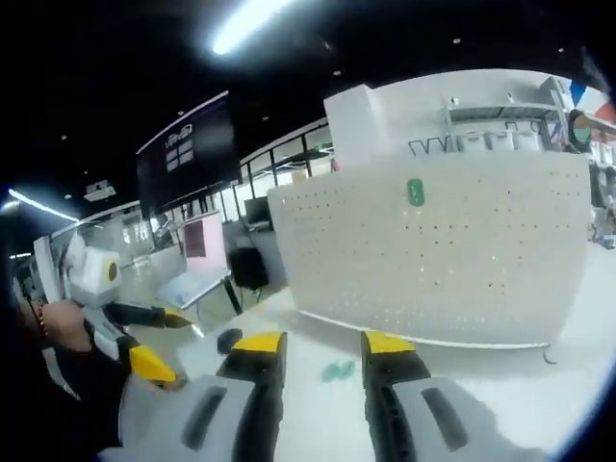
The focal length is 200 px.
Q1. camera distance: point column 334, row 133 less than the small green plastic hook at column 415, row 192?
A1. no

Q2. Along the viewing direction, how far away is the white perforated pegboard panel at column 452, row 255?
A2. 28.5 centimeters

Q3. Checking: how far is point column 180, row 287 from my camera right now?
A3. 64.4 centimeters

Q4. Figure out the depth difference between point column 272, row 274 and the closer point column 467, row 183
A4. 248.2 centimeters

Q5. How far does point column 336, row 275 lie from the point of view of this shot?
A5. 45.0 centimeters

